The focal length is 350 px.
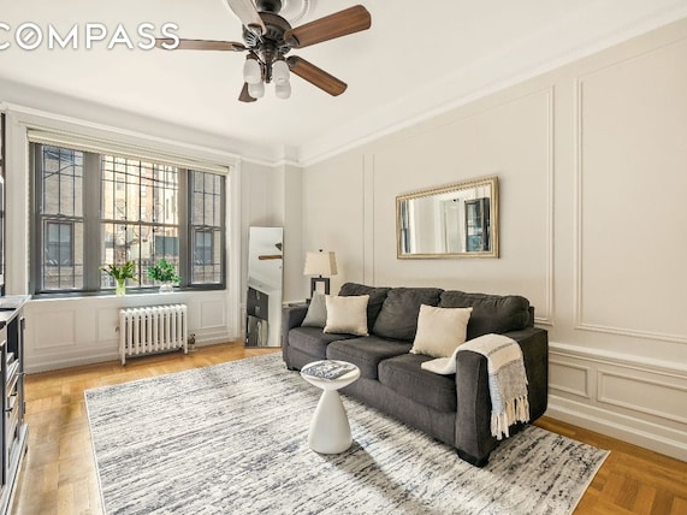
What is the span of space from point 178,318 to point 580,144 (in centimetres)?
459

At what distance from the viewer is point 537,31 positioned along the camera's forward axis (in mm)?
2624

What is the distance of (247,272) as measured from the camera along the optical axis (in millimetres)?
5100

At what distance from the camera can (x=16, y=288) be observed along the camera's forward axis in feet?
11.6

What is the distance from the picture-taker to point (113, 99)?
375cm

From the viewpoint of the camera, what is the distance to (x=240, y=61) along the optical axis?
3043 millimetres

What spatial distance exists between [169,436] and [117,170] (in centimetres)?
351

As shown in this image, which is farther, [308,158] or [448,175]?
[308,158]

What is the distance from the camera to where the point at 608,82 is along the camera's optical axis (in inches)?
94.2

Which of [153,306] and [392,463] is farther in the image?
[153,306]

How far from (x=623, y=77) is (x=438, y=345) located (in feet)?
7.38

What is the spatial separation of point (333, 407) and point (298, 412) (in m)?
0.67

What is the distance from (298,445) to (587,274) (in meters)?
2.35

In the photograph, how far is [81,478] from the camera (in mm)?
1963

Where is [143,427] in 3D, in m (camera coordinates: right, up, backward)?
(-1.44, -1.23, -2.51)

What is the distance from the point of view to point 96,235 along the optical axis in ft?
14.0

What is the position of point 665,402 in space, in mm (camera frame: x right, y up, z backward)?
(2041, -917, -2160)

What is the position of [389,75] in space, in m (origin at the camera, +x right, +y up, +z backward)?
(0.43, 1.71, -3.23)

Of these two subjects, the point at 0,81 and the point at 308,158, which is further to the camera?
the point at 308,158

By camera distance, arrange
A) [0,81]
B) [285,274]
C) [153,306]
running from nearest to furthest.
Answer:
[0,81] < [153,306] < [285,274]

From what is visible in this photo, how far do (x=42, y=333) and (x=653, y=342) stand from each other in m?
5.47

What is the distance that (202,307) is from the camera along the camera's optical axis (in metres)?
4.84

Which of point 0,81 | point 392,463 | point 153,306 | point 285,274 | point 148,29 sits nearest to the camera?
point 392,463
